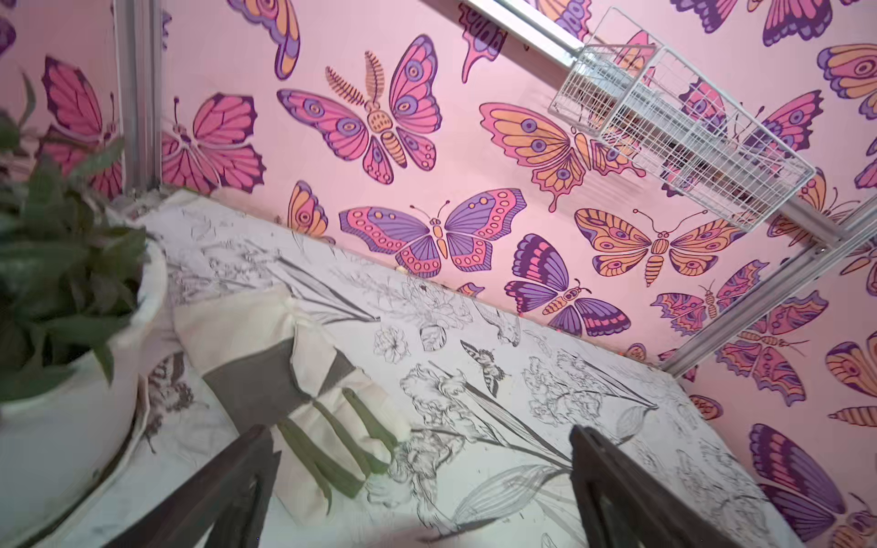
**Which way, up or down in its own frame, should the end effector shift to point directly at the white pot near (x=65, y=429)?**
down

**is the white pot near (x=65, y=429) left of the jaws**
yes

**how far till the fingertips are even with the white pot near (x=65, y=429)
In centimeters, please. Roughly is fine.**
5 cm

